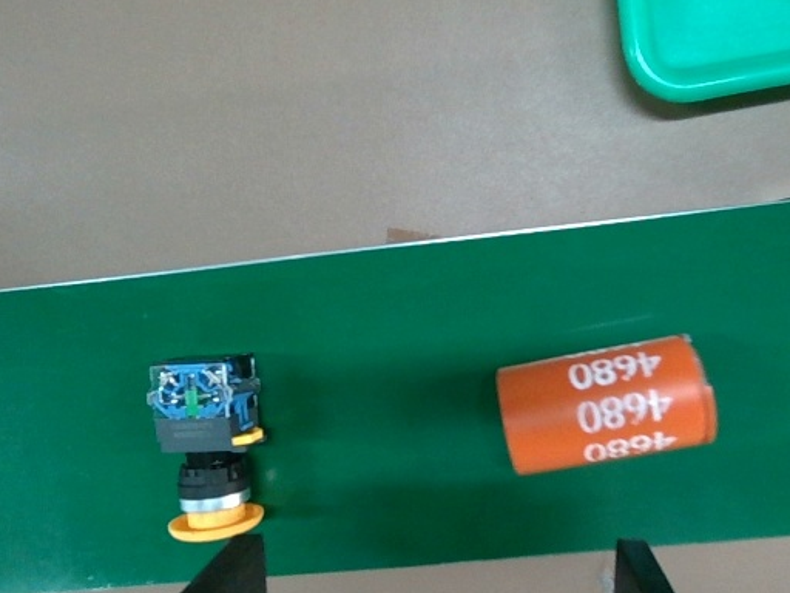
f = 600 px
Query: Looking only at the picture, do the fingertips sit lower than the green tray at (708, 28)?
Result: Yes.
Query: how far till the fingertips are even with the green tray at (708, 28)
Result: That'd be 16.4 centimetres.
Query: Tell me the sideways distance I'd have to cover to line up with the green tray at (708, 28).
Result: I'd say 12.7 centimetres right.
